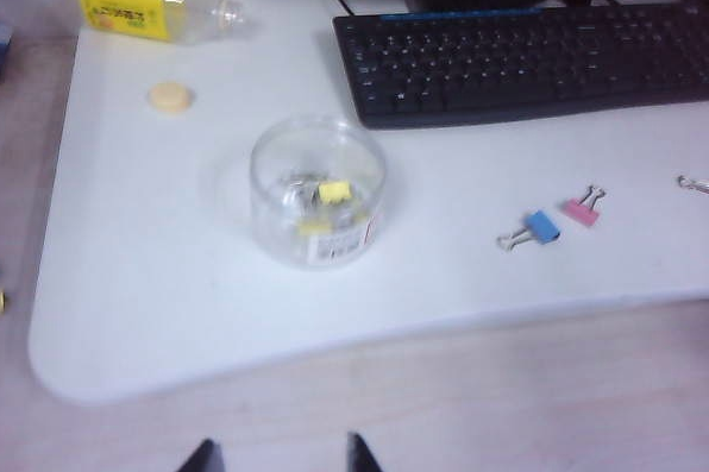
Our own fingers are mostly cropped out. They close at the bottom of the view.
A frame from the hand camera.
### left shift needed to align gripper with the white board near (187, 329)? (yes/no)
yes

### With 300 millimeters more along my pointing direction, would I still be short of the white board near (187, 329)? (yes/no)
no

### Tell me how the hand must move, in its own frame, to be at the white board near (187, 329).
94 millimeters left, then 151 millimeters down, then 222 millimeters forward

